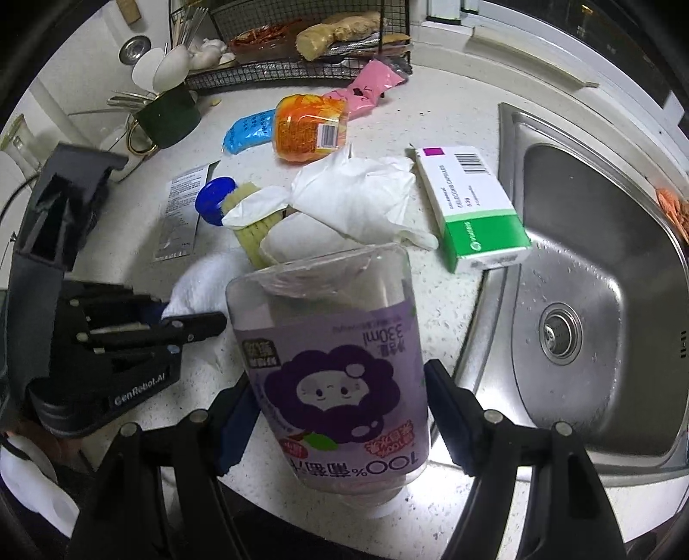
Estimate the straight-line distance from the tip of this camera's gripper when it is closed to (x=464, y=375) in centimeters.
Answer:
8.8

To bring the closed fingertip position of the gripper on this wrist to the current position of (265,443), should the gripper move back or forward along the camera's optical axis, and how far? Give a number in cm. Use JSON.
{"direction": "forward", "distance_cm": 3.8}

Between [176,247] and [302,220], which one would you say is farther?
[176,247]

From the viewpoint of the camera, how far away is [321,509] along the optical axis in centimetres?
14.6

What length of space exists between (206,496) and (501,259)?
0.207 meters

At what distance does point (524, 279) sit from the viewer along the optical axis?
351 millimetres

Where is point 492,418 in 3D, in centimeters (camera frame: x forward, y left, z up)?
(7.2, -5.0, -4.3)

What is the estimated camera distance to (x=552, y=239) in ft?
1.152

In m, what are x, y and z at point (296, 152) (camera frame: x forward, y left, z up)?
(0.202, 0.044, 0.122)

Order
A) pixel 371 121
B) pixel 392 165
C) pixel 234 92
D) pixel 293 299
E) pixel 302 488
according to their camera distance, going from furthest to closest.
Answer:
pixel 234 92, pixel 371 121, pixel 392 165, pixel 302 488, pixel 293 299

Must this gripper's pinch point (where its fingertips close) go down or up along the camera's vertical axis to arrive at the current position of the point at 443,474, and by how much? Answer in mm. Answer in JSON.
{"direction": "down", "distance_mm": 92}

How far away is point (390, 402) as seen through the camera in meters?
0.083

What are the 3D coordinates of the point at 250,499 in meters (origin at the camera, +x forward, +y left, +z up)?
(0.153, 0.077, -0.165)

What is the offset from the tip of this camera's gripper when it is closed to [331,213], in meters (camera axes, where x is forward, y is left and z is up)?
(0.049, 0.011, 0.092)

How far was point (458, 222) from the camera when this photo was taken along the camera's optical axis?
0.169 metres

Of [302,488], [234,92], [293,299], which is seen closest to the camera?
[293,299]

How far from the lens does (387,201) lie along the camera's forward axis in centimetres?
18.2

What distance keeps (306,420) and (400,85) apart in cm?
38.5

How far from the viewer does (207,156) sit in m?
0.270

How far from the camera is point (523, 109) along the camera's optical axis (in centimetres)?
24.3

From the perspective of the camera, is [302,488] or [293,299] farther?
[302,488]

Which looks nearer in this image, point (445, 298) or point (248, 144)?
point (445, 298)

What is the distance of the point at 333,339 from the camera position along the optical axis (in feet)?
0.265

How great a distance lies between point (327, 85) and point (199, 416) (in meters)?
0.395

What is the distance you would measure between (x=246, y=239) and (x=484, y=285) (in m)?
0.179

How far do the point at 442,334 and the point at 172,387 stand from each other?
0.756 ft

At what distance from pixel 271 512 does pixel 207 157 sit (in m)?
0.387
